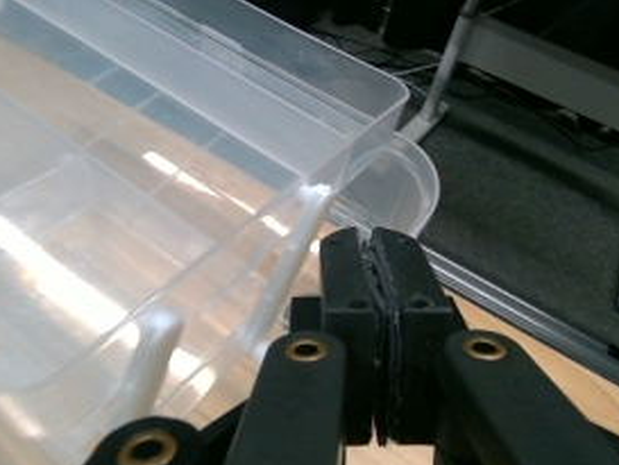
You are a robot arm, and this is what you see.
the surface at (475,429) camera depth - 6 centimeters
range to the surface at (429,246) - 132 centimeters
the surface at (493,110) depth from viewpoint - 178 centimeters
farther from camera (the surface at (468,207) vs the surface at (431,400)) - the surface at (468,207)
